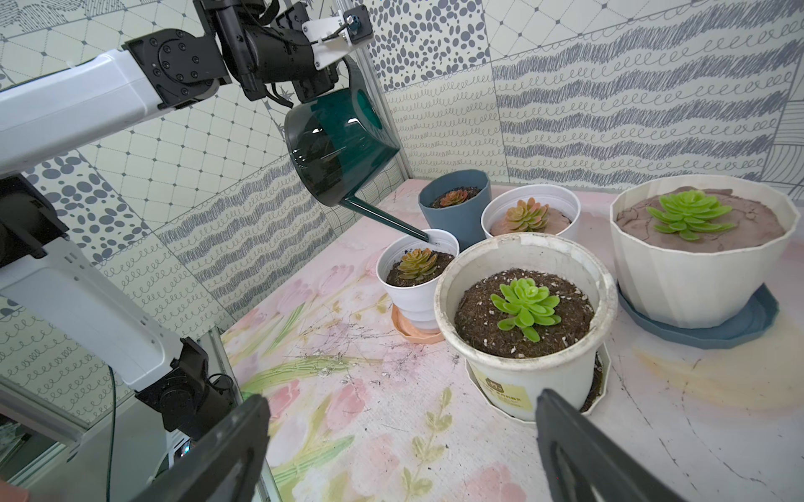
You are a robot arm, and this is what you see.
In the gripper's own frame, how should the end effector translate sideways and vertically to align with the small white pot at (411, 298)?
right 1.6 centimeters; down 14.3 centimeters
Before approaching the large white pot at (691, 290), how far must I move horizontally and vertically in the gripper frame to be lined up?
right 29.3 centimeters; down 7.6 centimeters
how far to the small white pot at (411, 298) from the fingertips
28.8 centimeters
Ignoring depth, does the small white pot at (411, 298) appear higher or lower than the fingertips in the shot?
higher
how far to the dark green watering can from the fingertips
39.1 centimeters
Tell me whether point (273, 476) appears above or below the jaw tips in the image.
below
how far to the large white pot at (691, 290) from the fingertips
34.9 centimeters
